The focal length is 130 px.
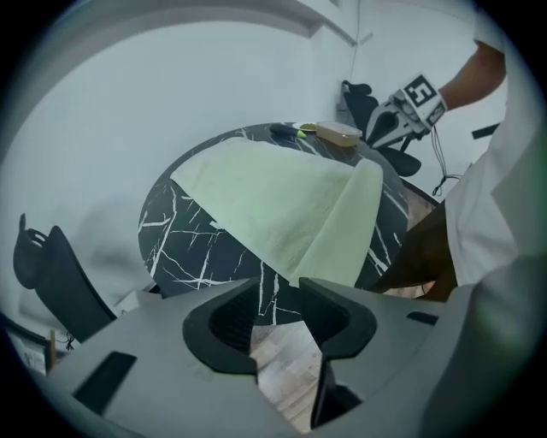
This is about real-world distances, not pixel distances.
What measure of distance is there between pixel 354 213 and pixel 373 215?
41 millimetres

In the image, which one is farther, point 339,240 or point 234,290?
point 339,240

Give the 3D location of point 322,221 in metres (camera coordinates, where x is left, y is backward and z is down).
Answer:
(-0.076, -0.203, 0.007)

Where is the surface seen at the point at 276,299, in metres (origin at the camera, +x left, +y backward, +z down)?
(0.000, -0.143, 0.102)

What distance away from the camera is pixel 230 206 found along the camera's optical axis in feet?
0.801

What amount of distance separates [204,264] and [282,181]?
218 mm

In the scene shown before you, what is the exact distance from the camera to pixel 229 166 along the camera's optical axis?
1.120ft

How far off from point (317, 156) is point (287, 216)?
0.232 meters

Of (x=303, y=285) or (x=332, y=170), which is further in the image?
(x=332, y=170)

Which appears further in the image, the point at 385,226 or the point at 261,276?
the point at 385,226

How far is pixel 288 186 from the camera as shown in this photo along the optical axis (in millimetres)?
262

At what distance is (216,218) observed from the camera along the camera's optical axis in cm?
22.9

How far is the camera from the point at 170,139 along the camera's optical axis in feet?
1.424

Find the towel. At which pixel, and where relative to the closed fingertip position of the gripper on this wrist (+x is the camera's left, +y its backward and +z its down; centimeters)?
[273,197], offset (1.2, -13.7, -9.3)

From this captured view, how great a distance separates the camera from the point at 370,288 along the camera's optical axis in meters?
0.138

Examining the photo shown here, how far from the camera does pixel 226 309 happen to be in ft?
0.197

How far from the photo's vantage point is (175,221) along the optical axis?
0.766 ft

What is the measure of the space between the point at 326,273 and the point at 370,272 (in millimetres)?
77
